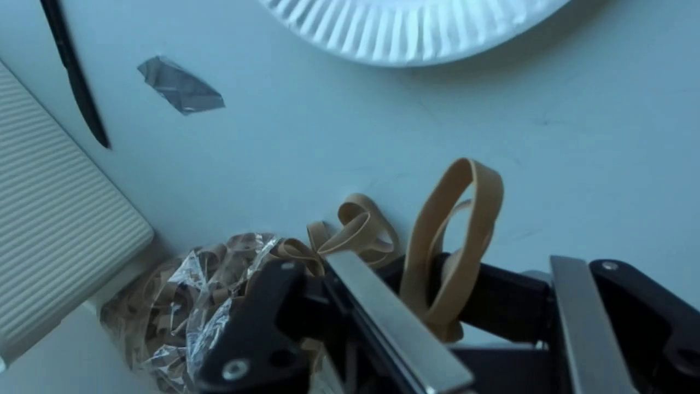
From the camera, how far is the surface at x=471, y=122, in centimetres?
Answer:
About 23.5 centimetres
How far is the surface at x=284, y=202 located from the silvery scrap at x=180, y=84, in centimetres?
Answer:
About 12.0 centimetres
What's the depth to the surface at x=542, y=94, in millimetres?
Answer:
About 213 millimetres
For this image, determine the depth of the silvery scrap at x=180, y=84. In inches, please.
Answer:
About 12.1 inches
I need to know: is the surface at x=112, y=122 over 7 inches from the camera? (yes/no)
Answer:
Yes
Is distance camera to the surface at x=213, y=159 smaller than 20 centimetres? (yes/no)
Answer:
No
